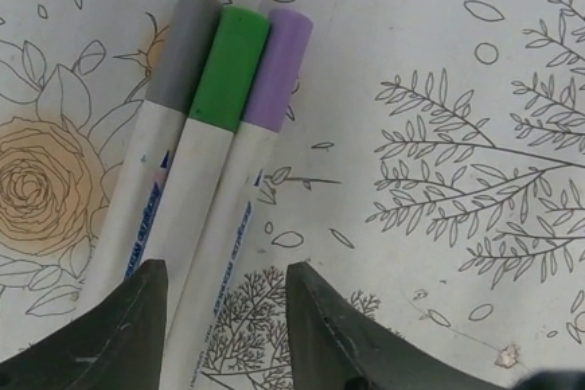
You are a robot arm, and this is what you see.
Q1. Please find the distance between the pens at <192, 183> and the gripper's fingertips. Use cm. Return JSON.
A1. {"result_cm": 2.6}

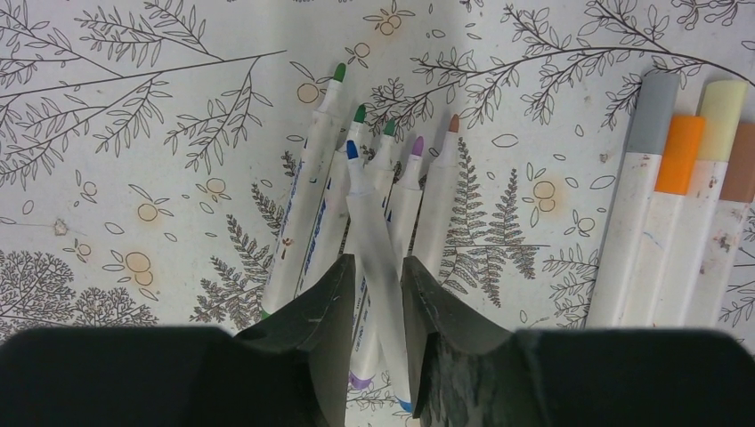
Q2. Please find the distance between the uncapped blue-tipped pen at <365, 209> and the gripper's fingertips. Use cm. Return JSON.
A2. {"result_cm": 2.5}

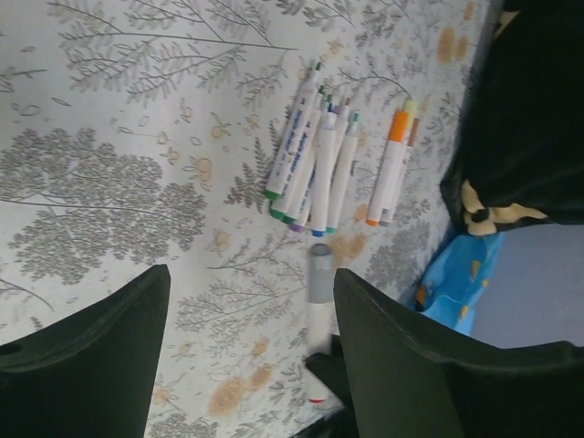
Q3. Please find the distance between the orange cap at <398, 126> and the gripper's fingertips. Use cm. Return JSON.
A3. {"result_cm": 31.6}

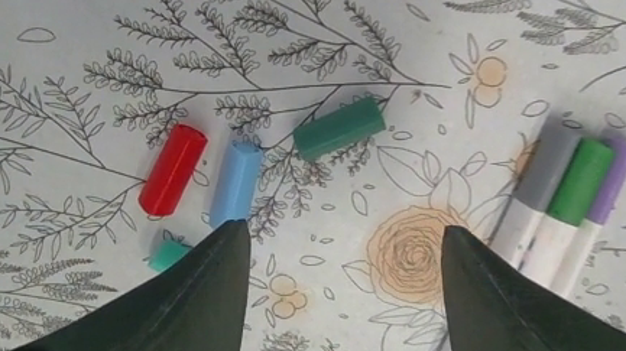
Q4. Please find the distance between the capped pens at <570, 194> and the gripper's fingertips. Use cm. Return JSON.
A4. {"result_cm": 10.3}

